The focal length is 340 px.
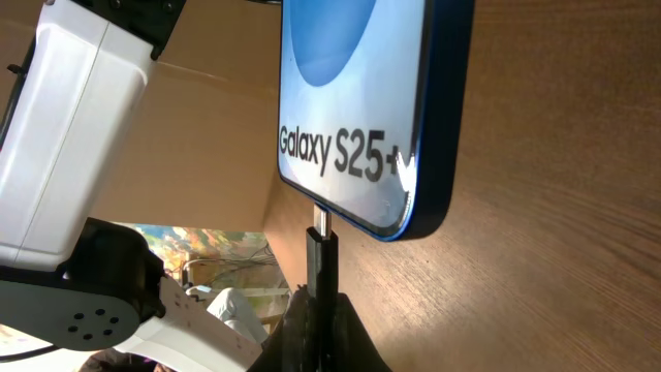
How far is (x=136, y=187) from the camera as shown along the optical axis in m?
0.808

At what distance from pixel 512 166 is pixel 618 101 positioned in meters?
0.090

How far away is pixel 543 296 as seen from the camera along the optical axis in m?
0.272

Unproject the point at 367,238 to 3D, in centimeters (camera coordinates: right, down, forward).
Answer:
(5.9, 8.0, 50.4)

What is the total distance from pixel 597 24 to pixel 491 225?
18.6 cm

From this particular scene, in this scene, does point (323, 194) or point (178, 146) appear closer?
point (323, 194)

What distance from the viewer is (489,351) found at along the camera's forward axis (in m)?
0.308

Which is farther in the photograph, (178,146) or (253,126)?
(253,126)

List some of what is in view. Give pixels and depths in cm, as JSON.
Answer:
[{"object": "plug", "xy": [321, 248], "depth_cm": 8.7}]

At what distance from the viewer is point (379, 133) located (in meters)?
0.060

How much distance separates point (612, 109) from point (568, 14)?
0.096m

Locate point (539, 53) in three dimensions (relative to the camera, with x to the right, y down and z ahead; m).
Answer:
(0.193, -0.119, 0.302)

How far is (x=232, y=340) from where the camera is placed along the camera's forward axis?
1.282 feet

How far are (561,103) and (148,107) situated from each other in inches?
30.79

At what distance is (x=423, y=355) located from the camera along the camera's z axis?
1.238 feet

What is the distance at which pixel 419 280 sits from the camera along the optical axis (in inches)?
15.59

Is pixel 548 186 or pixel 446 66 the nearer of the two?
pixel 446 66

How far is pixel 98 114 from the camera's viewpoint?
8.07 inches
